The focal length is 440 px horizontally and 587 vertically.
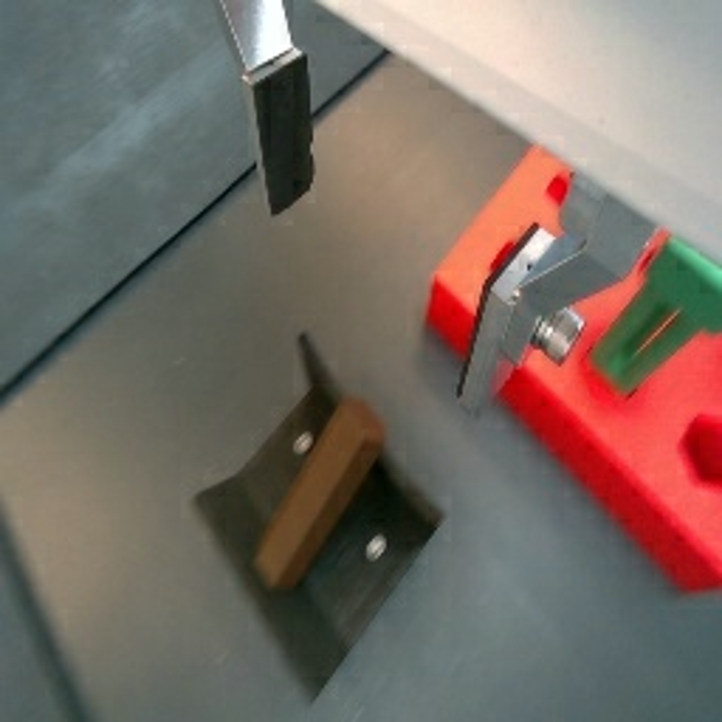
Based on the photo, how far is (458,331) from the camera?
1.093 ft

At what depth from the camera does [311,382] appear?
0.318m

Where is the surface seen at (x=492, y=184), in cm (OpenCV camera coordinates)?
(12.7, -12.1, 40.0)

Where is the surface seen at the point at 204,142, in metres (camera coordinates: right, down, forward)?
(-0.131, -0.145, 0.387)

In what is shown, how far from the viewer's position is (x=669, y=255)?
0.205m

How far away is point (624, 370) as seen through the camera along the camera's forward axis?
0.908ft

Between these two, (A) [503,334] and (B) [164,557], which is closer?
(A) [503,334]

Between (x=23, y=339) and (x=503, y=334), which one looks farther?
(x=23, y=339)

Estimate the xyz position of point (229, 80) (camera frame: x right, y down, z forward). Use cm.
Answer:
(-10.9, -18.7, 38.9)

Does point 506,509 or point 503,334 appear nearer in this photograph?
point 503,334

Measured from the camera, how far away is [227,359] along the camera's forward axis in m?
0.355

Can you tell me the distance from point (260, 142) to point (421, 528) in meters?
0.211

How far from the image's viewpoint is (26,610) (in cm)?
29.8

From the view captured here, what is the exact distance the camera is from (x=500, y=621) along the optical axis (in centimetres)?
29.1

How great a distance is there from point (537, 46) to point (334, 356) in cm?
28.9

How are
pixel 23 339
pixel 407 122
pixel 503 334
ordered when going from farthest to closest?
1. pixel 407 122
2. pixel 23 339
3. pixel 503 334

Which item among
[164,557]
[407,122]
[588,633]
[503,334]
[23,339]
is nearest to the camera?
[503,334]

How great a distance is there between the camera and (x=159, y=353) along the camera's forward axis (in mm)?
359

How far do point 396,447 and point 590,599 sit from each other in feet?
0.496

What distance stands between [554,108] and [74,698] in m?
0.362

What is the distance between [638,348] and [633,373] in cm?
1.2

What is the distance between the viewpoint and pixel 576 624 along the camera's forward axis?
0.289 meters

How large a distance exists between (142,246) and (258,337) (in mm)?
120
